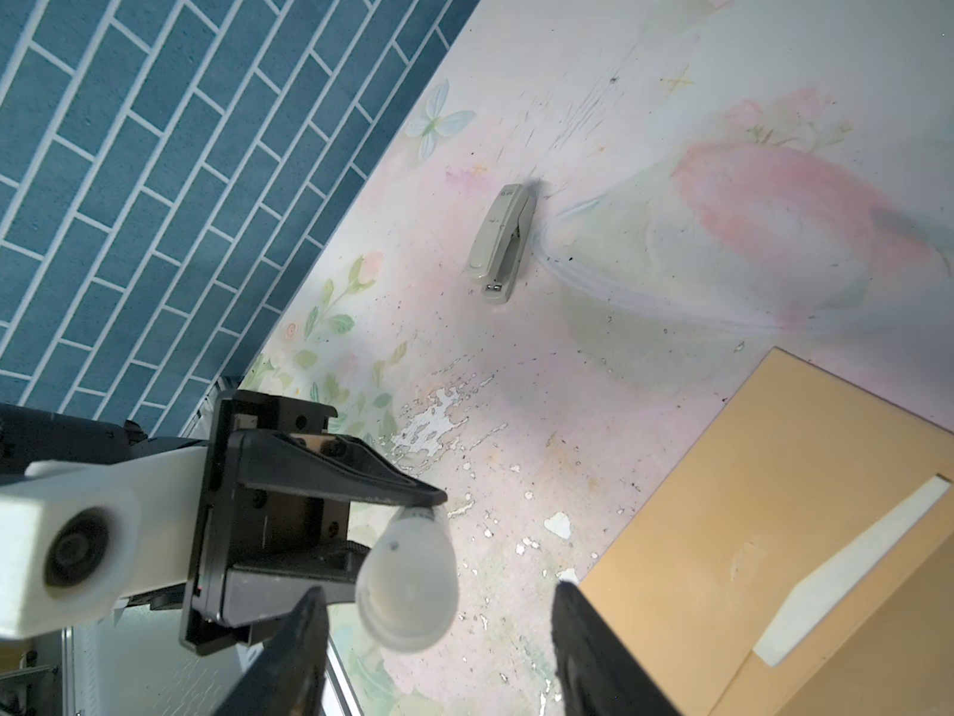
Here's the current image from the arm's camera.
To place a cup beside the translucent white cap at (406,577) on the side away from the white strip at (832,580), should it go right or left of the translucent white cap at (406,577) in the image?

left

To crop away whatever lies beyond the translucent white cap at (406,577), on the side opposite the white strip at (832,580), which edge of the image would you trim, right or left?

left

Making a collage where they overlap and the real depth order is kept, which of the white strip at (832,580) or the translucent white cap at (406,577) goes behind?

the white strip

